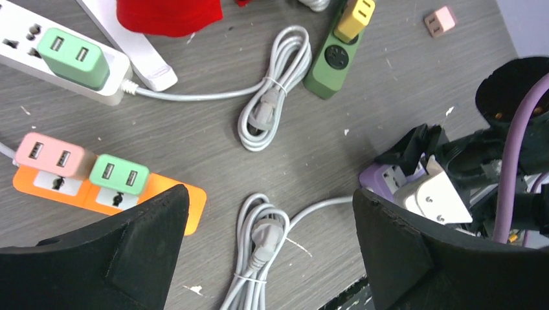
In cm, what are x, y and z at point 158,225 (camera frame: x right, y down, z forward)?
(-4.5, 2.7, 11.0)

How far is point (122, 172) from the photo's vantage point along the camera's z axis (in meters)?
0.22

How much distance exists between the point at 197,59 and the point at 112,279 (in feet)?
0.99

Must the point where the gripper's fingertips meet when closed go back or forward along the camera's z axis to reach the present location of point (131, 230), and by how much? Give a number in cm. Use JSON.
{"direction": "back", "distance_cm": 6.1}

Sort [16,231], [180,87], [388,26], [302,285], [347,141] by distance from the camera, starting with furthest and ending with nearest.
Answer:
[388,26]
[347,141]
[302,285]
[180,87]
[16,231]

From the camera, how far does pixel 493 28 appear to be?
0.58 meters

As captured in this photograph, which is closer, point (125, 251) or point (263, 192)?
point (125, 251)

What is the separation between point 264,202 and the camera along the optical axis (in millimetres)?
339

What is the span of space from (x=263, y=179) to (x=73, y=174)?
194 mm

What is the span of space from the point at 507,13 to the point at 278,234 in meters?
0.71

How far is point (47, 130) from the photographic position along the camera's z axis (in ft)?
0.88

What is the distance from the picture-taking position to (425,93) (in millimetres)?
477

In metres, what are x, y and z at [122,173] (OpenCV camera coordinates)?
(-0.121, 0.013, 0.221)

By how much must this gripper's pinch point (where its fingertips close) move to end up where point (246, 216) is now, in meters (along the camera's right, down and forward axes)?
(-0.031, 0.053, 0.182)

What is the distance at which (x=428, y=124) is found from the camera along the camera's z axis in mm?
469

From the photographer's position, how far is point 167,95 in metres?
0.30

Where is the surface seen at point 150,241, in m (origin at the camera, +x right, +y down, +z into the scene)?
(-0.045, 0.031, 0.102)

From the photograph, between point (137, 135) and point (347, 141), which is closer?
point (137, 135)

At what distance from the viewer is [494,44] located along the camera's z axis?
578mm

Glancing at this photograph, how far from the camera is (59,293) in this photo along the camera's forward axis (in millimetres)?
61

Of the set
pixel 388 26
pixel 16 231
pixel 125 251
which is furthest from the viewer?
pixel 388 26

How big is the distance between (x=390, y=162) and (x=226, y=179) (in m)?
0.21

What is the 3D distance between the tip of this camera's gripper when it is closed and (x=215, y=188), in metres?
0.19

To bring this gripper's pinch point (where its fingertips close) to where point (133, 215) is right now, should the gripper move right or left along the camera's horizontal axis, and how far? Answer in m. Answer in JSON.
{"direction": "left", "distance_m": 0.047}

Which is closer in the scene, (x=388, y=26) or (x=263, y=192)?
(x=263, y=192)

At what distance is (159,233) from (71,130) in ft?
0.78

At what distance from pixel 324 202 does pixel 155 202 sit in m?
0.28
